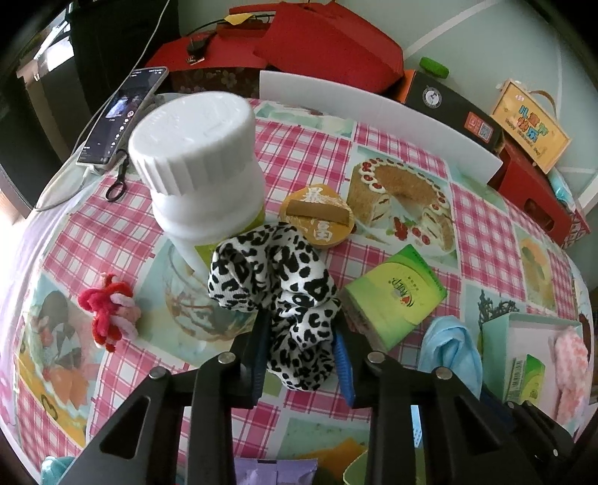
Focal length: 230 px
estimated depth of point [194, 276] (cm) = 15
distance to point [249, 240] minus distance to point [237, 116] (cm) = 3
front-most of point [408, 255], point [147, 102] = point [408, 255]
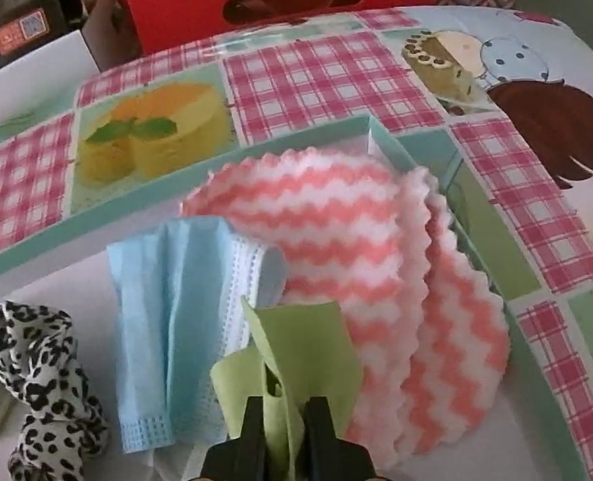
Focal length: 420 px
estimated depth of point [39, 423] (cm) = 12
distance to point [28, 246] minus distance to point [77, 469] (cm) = 7
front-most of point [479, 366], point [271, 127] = point [479, 366]
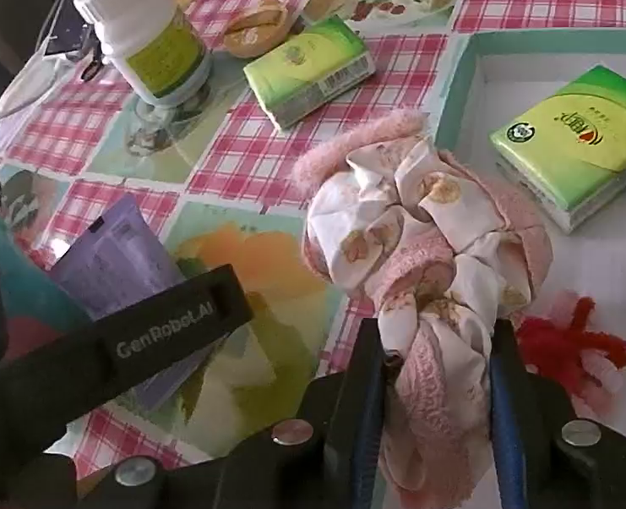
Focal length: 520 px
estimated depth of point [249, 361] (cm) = 22
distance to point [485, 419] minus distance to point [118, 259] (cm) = -15
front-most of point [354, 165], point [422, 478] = point [422, 478]
